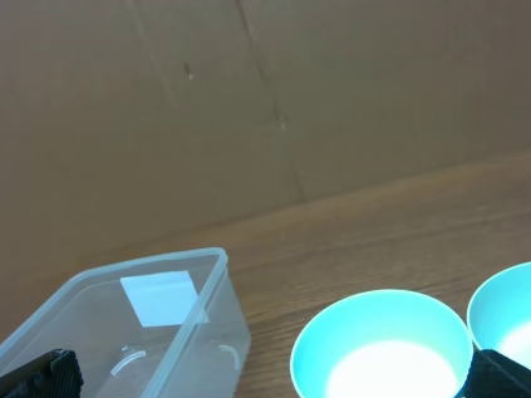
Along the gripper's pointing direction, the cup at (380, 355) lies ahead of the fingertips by 17.9 cm.
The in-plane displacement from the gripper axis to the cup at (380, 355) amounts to 8.9 cm right and 15.8 cm down.
